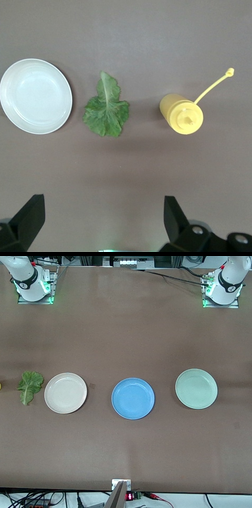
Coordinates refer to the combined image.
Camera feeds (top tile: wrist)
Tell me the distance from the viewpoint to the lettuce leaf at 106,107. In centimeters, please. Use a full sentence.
From where the picture was taken, the lettuce leaf at 106,107 is about 52.9 cm away.
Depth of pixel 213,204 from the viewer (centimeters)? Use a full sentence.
The distance from the camera to pixel 213,204 is 60.4 cm.
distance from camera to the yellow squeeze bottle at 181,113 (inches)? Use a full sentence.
The distance between the lens and the yellow squeeze bottle at 181,113 is 14.6 in.
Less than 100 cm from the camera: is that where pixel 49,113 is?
Yes
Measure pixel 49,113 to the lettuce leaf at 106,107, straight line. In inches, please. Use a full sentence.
Measured in 3D, the distance from pixel 49,113 to the lettuce leaf at 106,107 is 6.4 in.
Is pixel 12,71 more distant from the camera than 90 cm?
No
